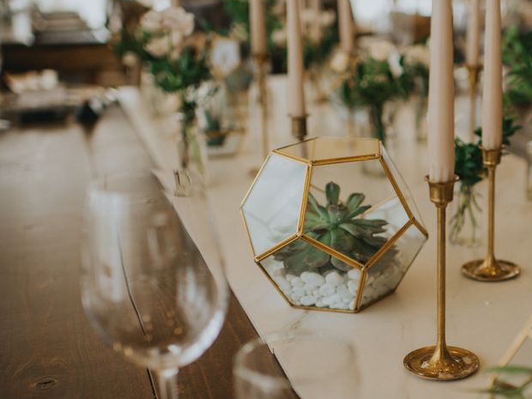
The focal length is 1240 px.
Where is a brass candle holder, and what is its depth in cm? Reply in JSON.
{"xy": [441, 353], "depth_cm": 91.2}
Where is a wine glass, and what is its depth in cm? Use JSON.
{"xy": [158, 322], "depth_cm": 75.5}
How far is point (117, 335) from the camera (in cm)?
75.3
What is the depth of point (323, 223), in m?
0.99
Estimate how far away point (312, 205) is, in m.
0.99
